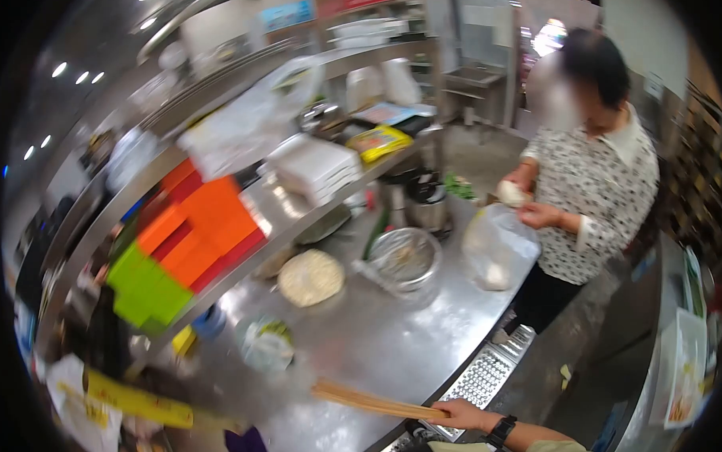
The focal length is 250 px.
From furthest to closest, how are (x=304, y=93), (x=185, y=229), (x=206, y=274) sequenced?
(x=206, y=274)
(x=185, y=229)
(x=304, y=93)

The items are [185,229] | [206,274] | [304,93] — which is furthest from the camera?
[206,274]

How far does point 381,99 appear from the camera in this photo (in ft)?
2.71

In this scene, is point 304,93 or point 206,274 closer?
point 304,93

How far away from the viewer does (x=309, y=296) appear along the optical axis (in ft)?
2.21

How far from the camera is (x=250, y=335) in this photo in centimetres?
58.0

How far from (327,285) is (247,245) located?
27.5cm

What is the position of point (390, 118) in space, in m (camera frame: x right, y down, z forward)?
(0.091, -0.345, 0.728)

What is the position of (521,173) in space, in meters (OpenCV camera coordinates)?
(0.466, -0.158, 0.592)

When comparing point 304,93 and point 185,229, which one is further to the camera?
point 185,229

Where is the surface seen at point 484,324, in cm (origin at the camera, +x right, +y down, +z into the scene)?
(33.8, 27.1, 57.0)

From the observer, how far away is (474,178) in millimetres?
1975

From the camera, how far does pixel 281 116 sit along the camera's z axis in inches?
12.09

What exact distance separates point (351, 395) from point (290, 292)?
37.3 centimetres

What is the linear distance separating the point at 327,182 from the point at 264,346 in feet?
1.47

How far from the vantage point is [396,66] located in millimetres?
735

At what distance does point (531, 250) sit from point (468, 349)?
314mm

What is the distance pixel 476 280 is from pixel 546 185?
14.42 inches

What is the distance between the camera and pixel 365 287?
28.17 inches

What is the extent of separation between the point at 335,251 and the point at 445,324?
42.7 centimetres

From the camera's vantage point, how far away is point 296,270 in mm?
696

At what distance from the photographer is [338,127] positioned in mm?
713
